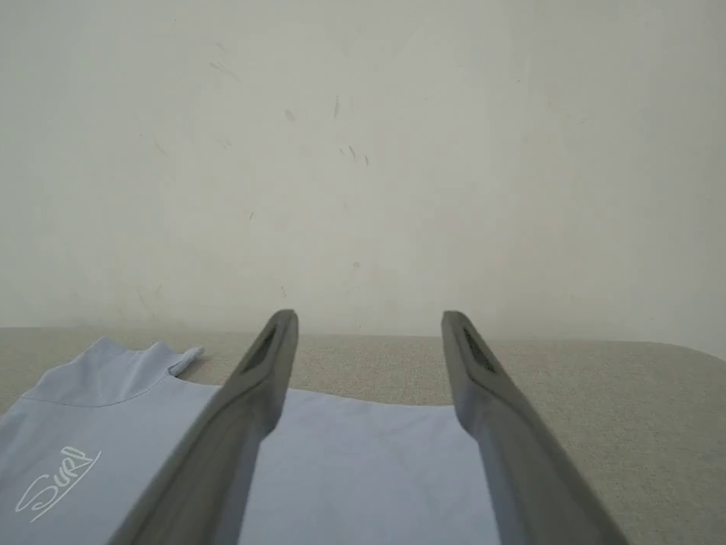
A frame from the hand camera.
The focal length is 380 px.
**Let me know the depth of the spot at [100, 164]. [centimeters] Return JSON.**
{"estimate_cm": 56.2}

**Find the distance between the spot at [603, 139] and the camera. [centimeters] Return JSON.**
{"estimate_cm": 43.3}

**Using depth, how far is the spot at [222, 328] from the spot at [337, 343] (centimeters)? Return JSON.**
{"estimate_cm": 31.2}

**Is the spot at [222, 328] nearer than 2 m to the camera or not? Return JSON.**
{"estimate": true}

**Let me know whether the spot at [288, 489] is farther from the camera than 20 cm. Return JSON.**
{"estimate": true}

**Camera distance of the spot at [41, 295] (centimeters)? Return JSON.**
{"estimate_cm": 71.3}

